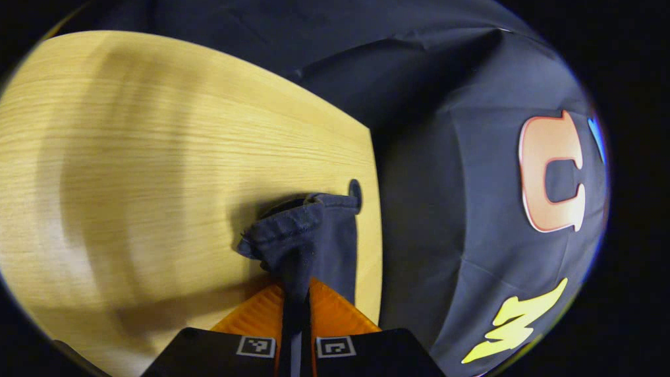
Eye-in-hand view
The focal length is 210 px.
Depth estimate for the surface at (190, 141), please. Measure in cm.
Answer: 11.2
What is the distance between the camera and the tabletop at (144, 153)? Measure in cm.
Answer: 8.3
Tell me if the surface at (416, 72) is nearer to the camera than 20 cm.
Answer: No
